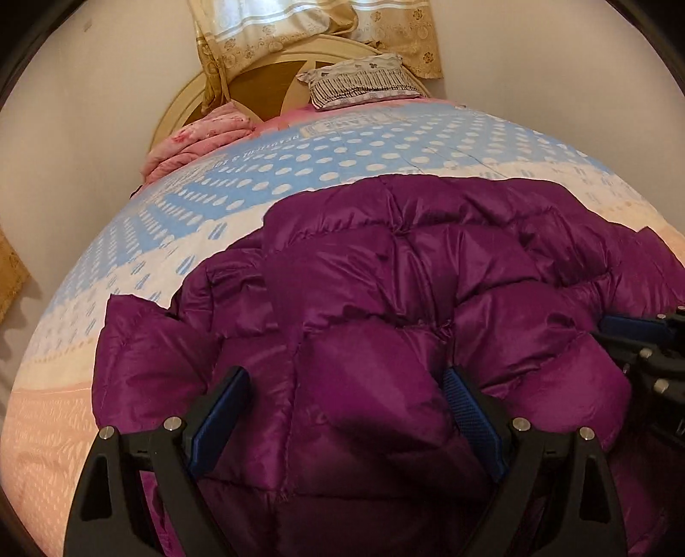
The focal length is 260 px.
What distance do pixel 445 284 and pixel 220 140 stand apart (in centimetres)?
118.3

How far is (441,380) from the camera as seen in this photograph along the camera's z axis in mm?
100

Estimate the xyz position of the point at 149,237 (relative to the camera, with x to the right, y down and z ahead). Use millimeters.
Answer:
(-353, -103, 371)

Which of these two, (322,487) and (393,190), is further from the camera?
(393,190)

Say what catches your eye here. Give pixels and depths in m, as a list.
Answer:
- striped patterned pillow (364, 81): 0.998 m
- rounded cream headboard (266, 81): 1.067 m
- folded pink blanket (201, 137): 0.880 m
- bed (128, 266): 0.312 m

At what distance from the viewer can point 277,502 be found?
0.075 metres

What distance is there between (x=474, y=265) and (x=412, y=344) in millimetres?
49

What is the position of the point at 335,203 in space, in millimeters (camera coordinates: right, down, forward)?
(-5, -49, 135)

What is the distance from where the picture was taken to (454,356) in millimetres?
108

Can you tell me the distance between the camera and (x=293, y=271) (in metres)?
0.117

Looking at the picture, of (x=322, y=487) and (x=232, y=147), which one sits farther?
(x=232, y=147)

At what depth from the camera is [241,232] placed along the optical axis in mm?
277

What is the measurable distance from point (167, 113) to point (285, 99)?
76.0cm

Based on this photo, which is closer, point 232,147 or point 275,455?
point 275,455

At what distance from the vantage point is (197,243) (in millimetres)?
288

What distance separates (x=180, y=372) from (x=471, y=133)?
61.7cm

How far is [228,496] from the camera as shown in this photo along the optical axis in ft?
0.242

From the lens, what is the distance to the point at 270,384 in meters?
0.114
